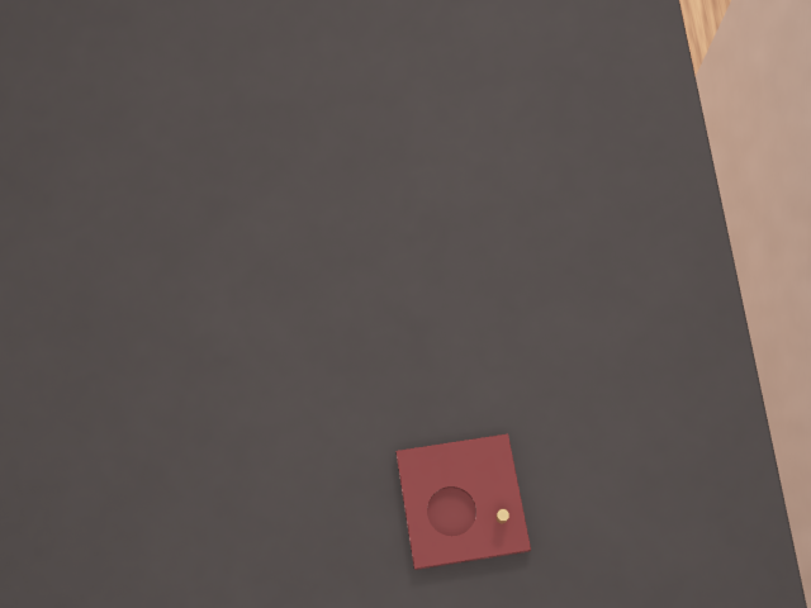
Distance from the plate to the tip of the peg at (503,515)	1.2 cm
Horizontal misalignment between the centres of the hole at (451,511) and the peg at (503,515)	3.6 cm
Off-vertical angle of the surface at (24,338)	90°
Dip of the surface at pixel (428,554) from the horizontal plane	0°
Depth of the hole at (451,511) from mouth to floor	0.5 cm
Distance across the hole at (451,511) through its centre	3.6 cm
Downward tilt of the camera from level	69°
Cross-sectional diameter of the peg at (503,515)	0.8 cm
